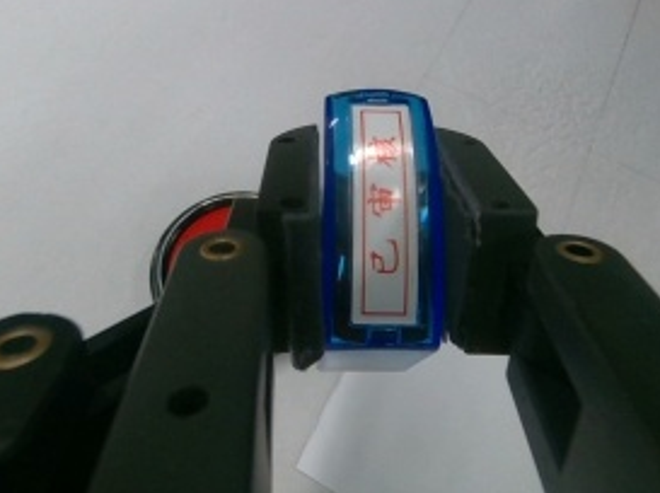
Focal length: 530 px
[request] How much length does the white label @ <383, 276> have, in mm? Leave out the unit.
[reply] 42
